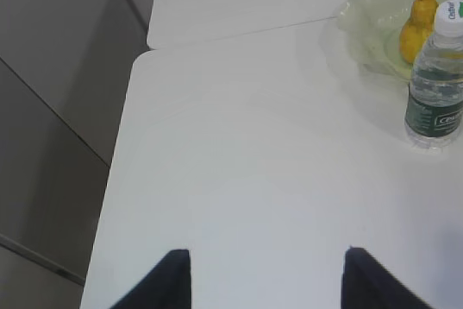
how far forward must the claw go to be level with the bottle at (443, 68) 12.4 in
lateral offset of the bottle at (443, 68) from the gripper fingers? Right by 6.8 in
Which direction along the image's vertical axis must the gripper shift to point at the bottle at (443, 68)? Up
